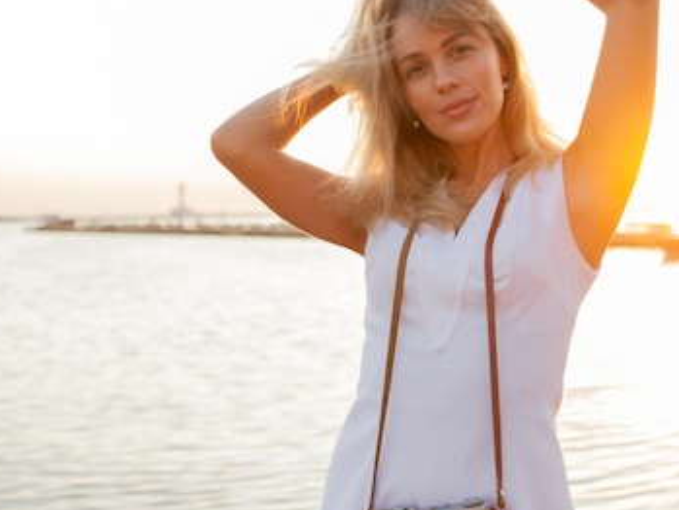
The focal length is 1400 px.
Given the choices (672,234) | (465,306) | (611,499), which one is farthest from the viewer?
(672,234)

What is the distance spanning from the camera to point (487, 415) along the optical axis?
1.94 metres

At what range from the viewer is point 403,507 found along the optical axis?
1.97 meters

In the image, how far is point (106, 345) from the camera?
23.9 meters

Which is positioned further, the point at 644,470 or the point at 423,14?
the point at 644,470

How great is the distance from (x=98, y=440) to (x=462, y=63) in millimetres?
11282

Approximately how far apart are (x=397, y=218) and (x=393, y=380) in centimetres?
25

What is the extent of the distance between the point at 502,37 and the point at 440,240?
36cm

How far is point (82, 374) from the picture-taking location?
759 inches

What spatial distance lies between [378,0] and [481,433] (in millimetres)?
683

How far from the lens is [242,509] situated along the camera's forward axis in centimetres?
968

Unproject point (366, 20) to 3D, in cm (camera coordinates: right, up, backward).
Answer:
(4, 36, -216)

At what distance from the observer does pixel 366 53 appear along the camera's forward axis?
7.06ft

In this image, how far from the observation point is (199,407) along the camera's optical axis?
50.6 ft

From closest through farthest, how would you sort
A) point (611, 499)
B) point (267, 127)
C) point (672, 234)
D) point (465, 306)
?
point (465, 306), point (267, 127), point (611, 499), point (672, 234)

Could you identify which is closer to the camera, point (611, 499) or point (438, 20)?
point (438, 20)

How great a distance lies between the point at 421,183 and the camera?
2157 millimetres

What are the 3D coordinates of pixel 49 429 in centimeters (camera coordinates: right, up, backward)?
(-287, -172, -1381)

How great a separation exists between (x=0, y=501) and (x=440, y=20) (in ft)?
28.5

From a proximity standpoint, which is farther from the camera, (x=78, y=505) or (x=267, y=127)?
(x=78, y=505)

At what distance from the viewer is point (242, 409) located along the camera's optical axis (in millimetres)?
15143

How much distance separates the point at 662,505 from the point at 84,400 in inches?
330

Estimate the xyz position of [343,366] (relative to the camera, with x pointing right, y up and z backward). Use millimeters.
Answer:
(55, -1619, -20294)
